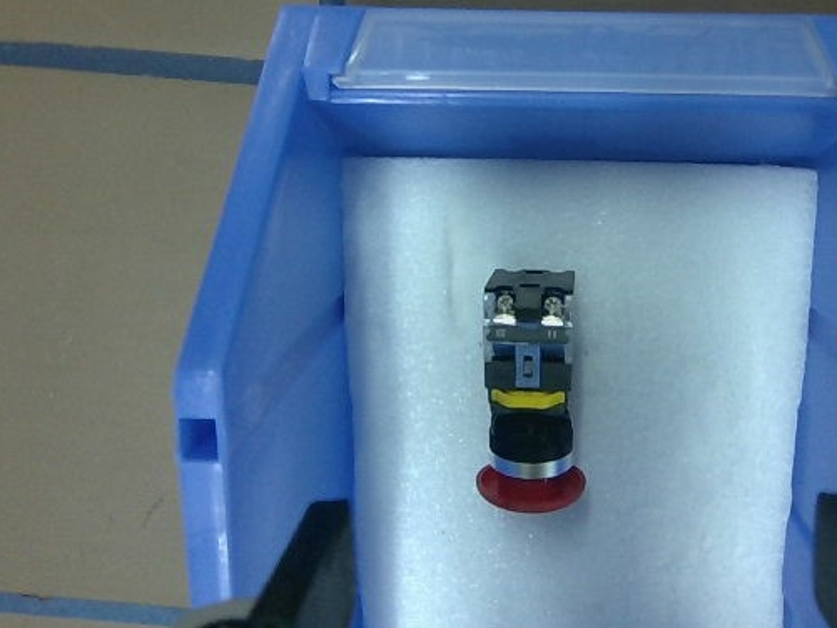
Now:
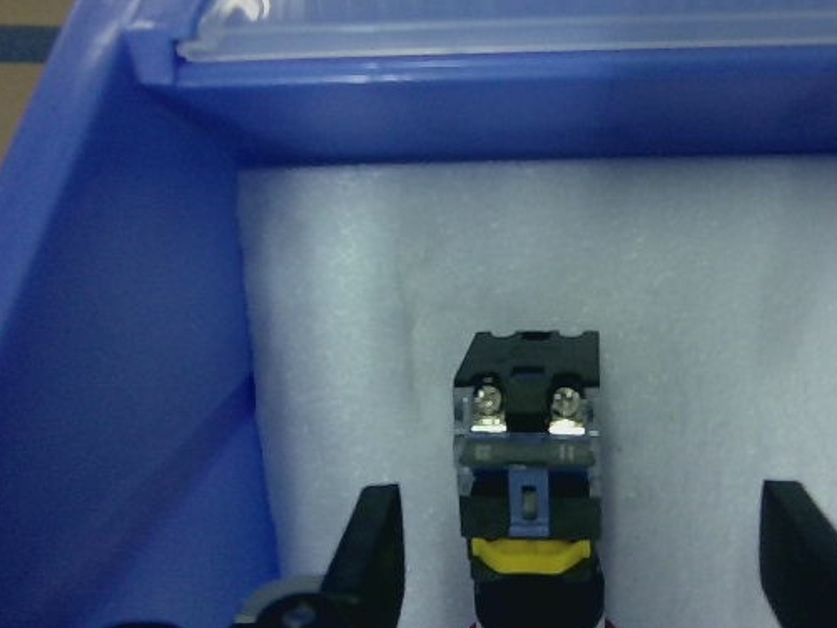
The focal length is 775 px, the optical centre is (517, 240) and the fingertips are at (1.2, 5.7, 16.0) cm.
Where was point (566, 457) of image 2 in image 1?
[551, 337]
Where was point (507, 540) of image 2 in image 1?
[513, 390]
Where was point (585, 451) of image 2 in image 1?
[563, 334]
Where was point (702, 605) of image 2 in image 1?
[638, 464]
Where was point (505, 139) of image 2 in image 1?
[520, 144]
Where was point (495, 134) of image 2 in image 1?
[514, 141]
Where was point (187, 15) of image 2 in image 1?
[338, 60]
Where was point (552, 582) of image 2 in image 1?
[540, 414]
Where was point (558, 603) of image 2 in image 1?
[544, 431]
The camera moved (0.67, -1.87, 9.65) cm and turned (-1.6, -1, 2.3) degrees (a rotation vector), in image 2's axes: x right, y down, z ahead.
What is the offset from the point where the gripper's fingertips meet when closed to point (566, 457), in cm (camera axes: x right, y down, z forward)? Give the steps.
Same point in image 1: (551, 337)
Lens distortion: small
Without the rotation = (551, 337) rotated by (1.6, 1, -2.3) degrees = (568, 313)
Parallax in y = 313 - 457 = -144 px
Pixels from centre = 313 - 240 = 73 px
Depth = (focal length × move down - pixels from centre × move ahead) / parallax = (775 × (-1.87) - 73 × 9.65) / (-144) = (-1449.25 - 704.45) / (-144) = -2153.7 / (-144) = 15.0 cm
Right of the camera = (x - centre x) × depth / focal length = (566 - 517) × 15.0 / 775 = 0.9 cm
Down from the camera = (y - centre y) × depth / focal length = (457 - 240) × 15.0 / 775 = 4.2 cm
From the fingertips = (right, down, depth) - fingertips = (0.9, 4.2, 15.0) - (1.2, 5.7, 16.0) = (-0.3, -1.5, -1.0) cm
Between the fingers? maybe
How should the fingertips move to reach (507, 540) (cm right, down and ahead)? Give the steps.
Same point in image 1: (513, 390)
Lens distortion: small
Without the rotation = (513, 390) rotated by (1.6, 1, -2.3) degrees = (532, 367)
Parallax in y = 367 - 540 = -173 px
Pixels from centre = 367 - 240 = 127 px
Depth = (focal length × move down - pixels from centre × move ahead) / parallax = (775 × (-1.87) - 127 × 9.65) / (-173) = (-1449.25 - 1225.55) / (-173) = -2674.8 / (-173) = 15.5 cm
Right of the camera = (x - centre x) × depth / focal length = (507 - 517) × 15.5 / 775 = -0.2 cm
Down from the camera = (y - centre y) × depth / focal length = (540 - 240) × 15.5 / 775 = 6.0 cm
From the fingertips = (right, down, depth) - fingertips = (-0.2, 6.0, 15.5) - (1.2, 5.7, 16.0) = (-1.4, 0.3, -0.5) cm
Between the fingers? yes
